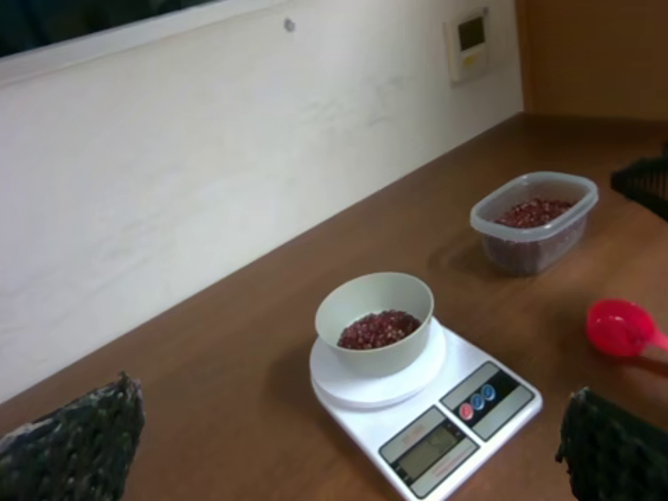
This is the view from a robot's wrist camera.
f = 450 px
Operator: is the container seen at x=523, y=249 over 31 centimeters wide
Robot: No
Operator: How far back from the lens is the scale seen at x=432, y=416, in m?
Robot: 0.407 meters
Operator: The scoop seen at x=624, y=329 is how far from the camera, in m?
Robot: 0.436 meters
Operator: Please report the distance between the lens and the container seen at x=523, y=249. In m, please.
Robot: 0.545 meters
